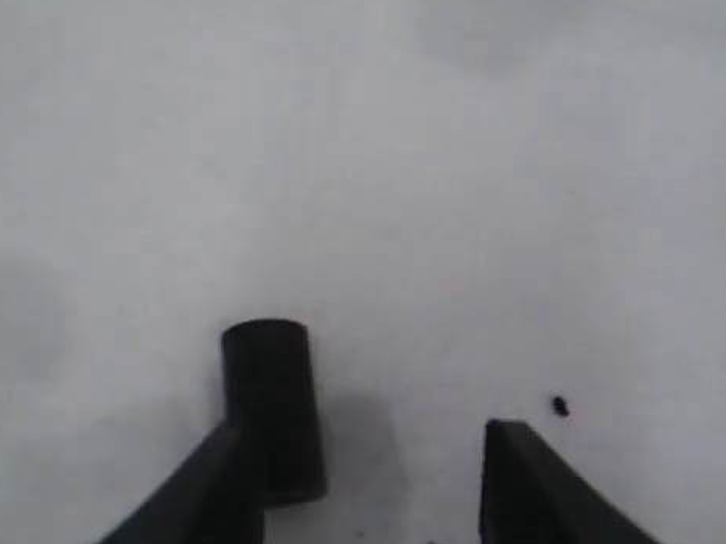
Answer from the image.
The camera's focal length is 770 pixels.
> Please report the distance between the lens and the sleeve at (274, 404). I need it in centimeters. Leave out the unit.
13.9
> depth from camera for the surface at (499, 187)
I need it in centimeters. Leave out the unit.
17.5
> What's the straight distance from the surface at (499, 187) over to the sleeve at (274, 404)? I need it in centimeters. Leave out the unit.
7.4
> In this picture, how far from the camera is the surface at (557, 291)? I need it in centimeters. Leave out the unit.
16.7
> What is the distance between the camera and the surface at (400, 418)? I need it in centimeters. Leave out the unit.
15.3
> How far off is the surface at (294, 303) from whoever took this picture? I need it in centimeters. Leave out the unit.
16.0
> What distance separates the surface at (224, 221) from the camera? I need it in centimeters. Leave out the unit.
16.5
